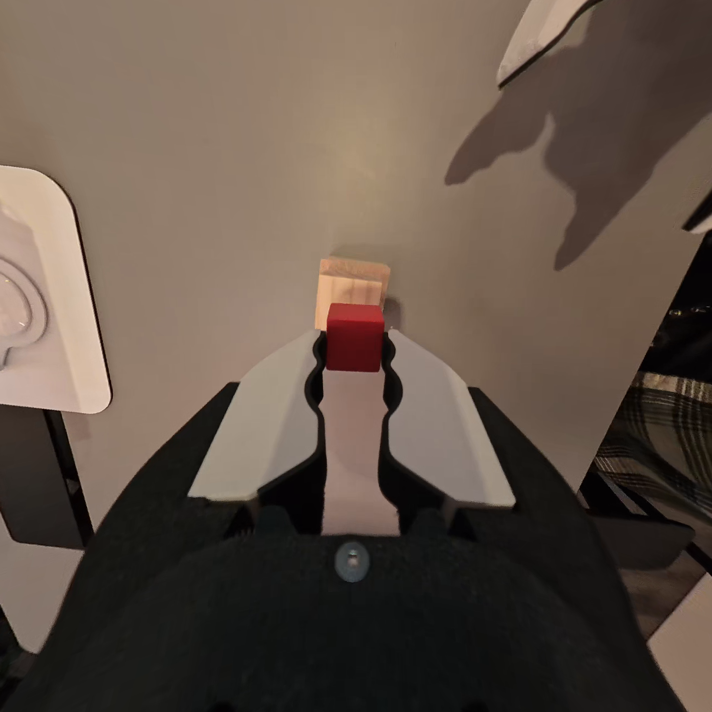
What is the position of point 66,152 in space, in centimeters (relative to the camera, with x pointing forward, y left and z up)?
(23.7, 22.9, 16.1)

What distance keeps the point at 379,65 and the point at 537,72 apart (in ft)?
0.364

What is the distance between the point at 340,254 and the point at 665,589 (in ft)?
7.832

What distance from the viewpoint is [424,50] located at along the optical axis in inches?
8.17

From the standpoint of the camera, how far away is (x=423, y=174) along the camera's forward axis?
23.4 cm

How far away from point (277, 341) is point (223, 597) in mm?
254

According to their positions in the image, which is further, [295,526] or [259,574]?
[295,526]

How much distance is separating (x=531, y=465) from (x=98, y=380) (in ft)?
1.259

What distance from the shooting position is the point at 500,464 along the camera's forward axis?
71 millimetres

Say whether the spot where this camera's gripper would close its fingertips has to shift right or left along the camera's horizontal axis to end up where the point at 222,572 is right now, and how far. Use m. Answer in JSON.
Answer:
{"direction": "left", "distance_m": 0.020}

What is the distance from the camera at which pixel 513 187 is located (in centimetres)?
23.5

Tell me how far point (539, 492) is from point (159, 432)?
14.67 inches

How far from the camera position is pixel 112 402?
1.043 ft

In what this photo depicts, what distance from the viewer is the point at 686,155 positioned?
0.224m

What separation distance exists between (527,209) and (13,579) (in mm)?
791

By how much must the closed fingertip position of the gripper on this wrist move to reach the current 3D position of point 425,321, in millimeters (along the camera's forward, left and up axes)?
(133, -65, 22)

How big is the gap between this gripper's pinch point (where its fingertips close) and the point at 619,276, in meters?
0.260

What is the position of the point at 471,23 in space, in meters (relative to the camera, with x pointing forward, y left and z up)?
(0.202, -0.078, 0.225)

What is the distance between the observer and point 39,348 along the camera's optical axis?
294 millimetres

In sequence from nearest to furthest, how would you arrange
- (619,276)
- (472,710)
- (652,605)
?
(472,710) < (619,276) < (652,605)

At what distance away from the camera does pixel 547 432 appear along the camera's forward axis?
31.4 cm

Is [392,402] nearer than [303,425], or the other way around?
[303,425]

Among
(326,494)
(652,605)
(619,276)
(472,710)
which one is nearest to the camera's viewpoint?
(472,710)

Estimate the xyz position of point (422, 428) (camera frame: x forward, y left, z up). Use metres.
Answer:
(0.079, -0.018, -0.019)

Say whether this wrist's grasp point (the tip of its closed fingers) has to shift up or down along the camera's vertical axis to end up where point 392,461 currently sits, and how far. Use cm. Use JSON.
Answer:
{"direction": "down", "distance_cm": 3.5}

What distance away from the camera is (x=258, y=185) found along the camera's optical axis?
0.241 m
